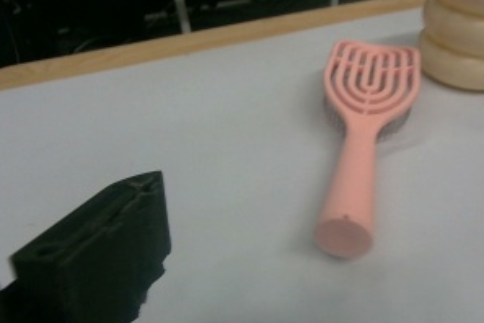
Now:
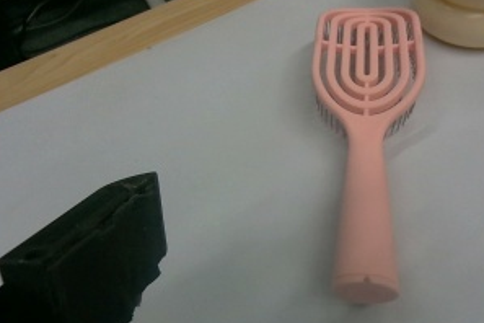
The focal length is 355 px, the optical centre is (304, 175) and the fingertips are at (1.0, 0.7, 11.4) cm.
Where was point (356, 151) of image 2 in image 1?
[352, 139]
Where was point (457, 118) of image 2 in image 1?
[445, 135]
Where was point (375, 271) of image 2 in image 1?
[354, 214]
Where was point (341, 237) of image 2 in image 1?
[328, 191]
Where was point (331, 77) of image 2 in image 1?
[339, 83]
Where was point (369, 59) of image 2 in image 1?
[373, 75]
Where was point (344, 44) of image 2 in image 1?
[354, 63]
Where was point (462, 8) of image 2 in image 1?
[457, 53]
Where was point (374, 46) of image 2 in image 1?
[378, 67]
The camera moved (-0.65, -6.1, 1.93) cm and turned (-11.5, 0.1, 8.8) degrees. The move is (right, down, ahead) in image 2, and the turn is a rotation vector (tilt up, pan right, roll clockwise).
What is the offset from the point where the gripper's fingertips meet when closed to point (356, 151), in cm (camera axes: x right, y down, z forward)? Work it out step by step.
In image 1: (352, 139)
Lens distortion: small
Corrected for the turn = (352, 139) rotated by (11.5, -0.1, -8.8) degrees = (341, 57)
Disparity in y = 57 - 151 = -94 px
Pixels from centre = 57 - 175 = -118 px
Depth = (focal length · move down - pixels from centre · move ahead) / disparity = (355 · (-6.1) - (-118) · 1.93) / (-94) = (-2165.5 - (-227.74)) / (-94) = -1937.76 / (-94) = 20.6 cm
Right of the camera = (x - centre x) · depth / focal length = (356 - 304) · 20.6 / 355 = 3.0 cm
Down from the camera = (y - centre y) · depth / focal length = (151 - 175) · 20.6 / 355 = -1.4 cm
From the fingertips = (right, down, depth) - fingertips = (3.0, -1.4, 20.6) - (1.0, 0.7, 11.4) = (2.0, -2.1, 9.2) cm
Between the fingers? no
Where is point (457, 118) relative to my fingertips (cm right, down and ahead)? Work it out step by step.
In image 1: (445, 135)
Lens distortion: small
Corrected for the turn = (445, 135) rotated by (11.5, -0.1, -8.8) degrees = (438, 38)
Disparity in y = 38 - 118 = -80 px
Pixels from centre = 38 - 175 = -137 px
Depth = (focal length · move down - pixels from centre · move ahead) / disparity = (355 · (-6.1) - (-137) · 1.93) / (-80) = (-2165.5 - (-264.41)) / (-80) = -1901.09 / (-80) = 23.8 cm
Right of the camera = (x - centre x) · depth / focal length = (457 - 304) · 23.8 / 355 = 10.3 cm
Down from the camera = (y - centre y) · depth / focal length = (118 - 175) · 23.8 / 355 = -3.8 cm
From the fingertips = (right, down, depth) - fingertips = (10.3, -3.8, 23.8) - (1.0, 0.7, 11.4) = (9.3, -4.5, 12.4) cm
Between the fingers? no
